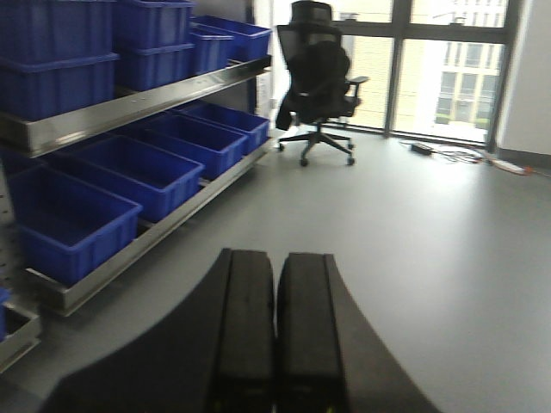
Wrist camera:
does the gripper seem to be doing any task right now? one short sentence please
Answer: it doesn't seem to be handling anything, just facing across an open stretch of floor.
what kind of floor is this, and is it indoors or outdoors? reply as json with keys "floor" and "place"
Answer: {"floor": "smooth grey", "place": "indoors"}
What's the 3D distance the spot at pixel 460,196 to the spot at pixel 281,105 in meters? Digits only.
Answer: 1.21
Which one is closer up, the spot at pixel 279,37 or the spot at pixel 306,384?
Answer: spot at pixel 306,384
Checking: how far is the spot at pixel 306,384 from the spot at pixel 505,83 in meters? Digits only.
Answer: 3.24
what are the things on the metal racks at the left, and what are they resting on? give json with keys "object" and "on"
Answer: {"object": "blue bins", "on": "metal shelves"}
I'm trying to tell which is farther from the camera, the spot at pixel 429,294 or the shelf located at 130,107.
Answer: spot at pixel 429,294
